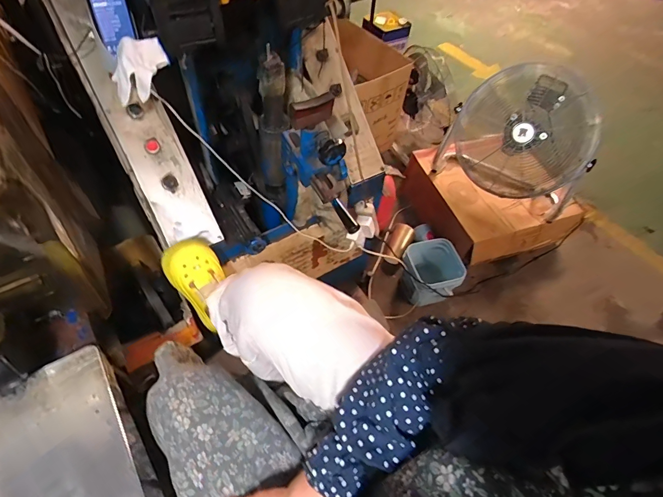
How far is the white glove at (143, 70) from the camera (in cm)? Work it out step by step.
Opposite edges: (125, 36), (125, 107)
Actual size ~ 13.3 cm
Apparent size = 107 - 36 = 71 px
Focal length ~ 380 px
Depth = focal length * actual size / apparent size = 380 * 13.3 / 71 = 71.2 cm
